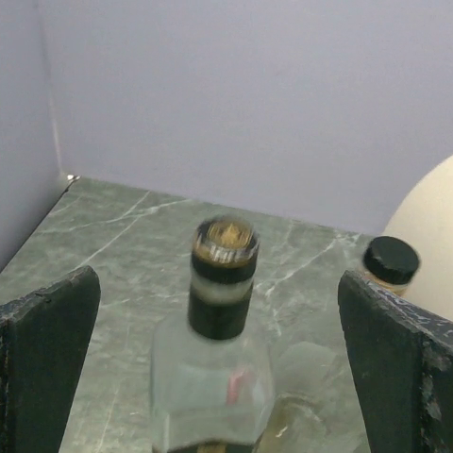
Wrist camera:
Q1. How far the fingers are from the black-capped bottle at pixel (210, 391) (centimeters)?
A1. ~8.6cm.

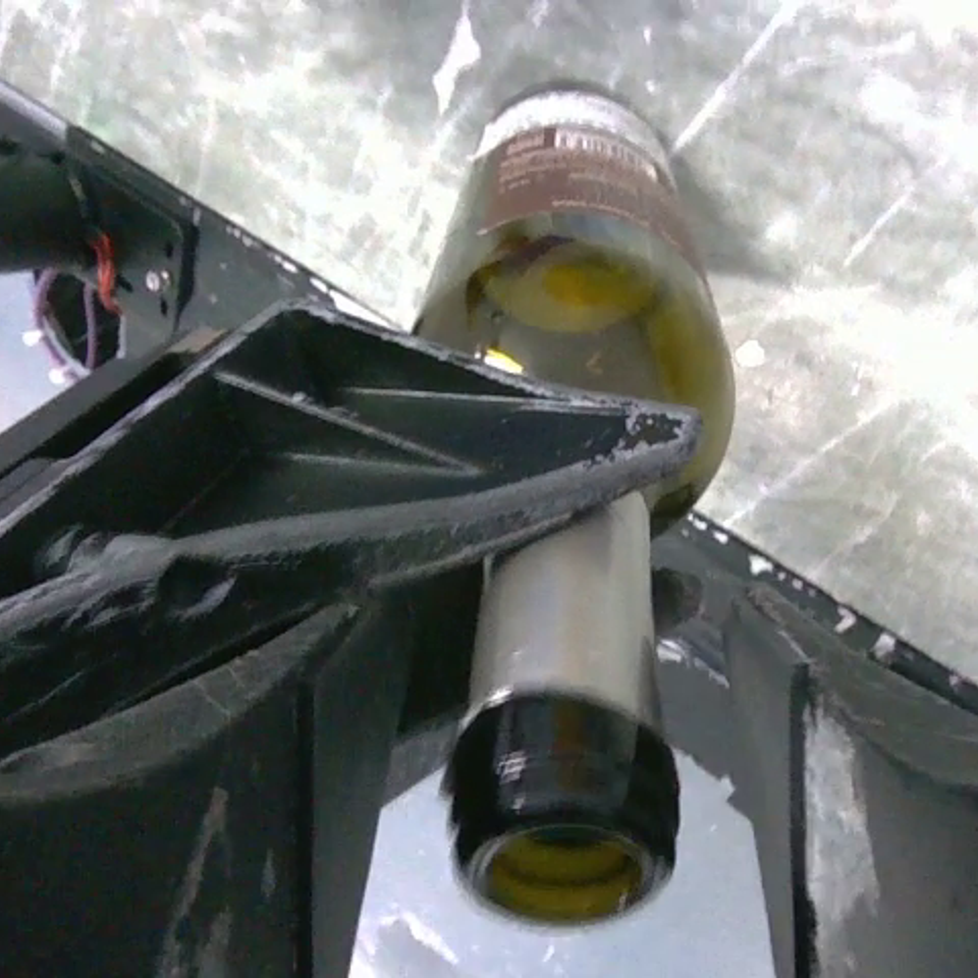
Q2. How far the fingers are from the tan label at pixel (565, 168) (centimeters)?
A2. ~12.3cm.

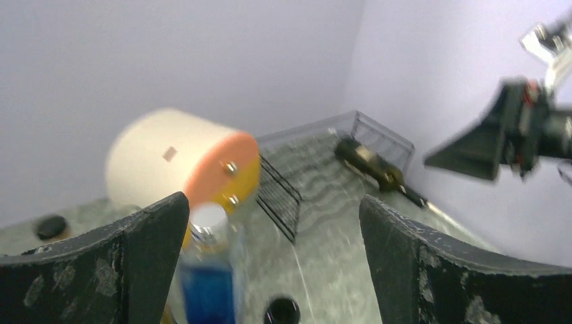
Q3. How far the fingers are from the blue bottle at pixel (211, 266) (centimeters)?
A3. ~15.4cm.

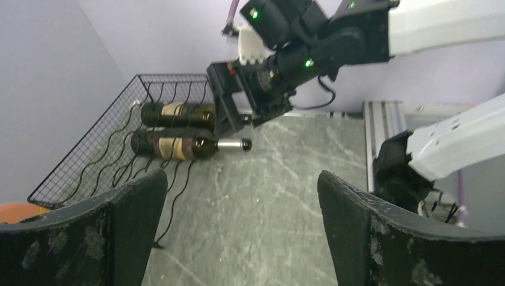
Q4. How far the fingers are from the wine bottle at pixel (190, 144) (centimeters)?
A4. ~43.3cm.

